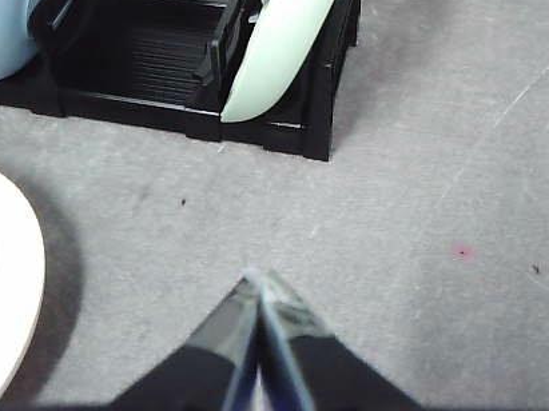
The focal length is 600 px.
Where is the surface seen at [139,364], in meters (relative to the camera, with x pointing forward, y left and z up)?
(0.303, 0.067, -0.079)

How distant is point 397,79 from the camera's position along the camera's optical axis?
0.403 meters

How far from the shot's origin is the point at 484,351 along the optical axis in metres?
0.299

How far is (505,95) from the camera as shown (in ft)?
1.276

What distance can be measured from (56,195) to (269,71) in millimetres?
166

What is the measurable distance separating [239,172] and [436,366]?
15.4 centimetres

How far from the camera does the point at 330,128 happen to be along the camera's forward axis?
1.162ft

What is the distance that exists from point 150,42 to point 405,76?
182mm

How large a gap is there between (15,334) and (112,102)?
15.6cm

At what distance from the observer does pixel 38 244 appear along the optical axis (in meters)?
0.313

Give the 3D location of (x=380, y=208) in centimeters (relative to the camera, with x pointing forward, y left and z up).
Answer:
(34.6, -6.0, -0.2)

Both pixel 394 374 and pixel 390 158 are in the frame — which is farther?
pixel 390 158

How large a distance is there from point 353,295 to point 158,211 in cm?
12.3

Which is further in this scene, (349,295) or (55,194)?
(55,194)

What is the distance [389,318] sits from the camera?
31.0 centimetres

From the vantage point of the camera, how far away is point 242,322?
0.345ft

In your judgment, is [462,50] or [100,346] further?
[462,50]

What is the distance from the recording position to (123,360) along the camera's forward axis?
0.999ft

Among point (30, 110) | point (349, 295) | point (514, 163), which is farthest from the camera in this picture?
point (30, 110)

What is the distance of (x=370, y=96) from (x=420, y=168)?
6.5 centimetres

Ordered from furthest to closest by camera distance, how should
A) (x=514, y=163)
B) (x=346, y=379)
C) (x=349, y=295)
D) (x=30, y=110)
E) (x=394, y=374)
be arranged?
(x=30, y=110), (x=514, y=163), (x=349, y=295), (x=394, y=374), (x=346, y=379)

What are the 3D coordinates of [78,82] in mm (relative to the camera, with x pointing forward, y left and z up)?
(393, 130, 82)

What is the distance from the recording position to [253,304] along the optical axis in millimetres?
113
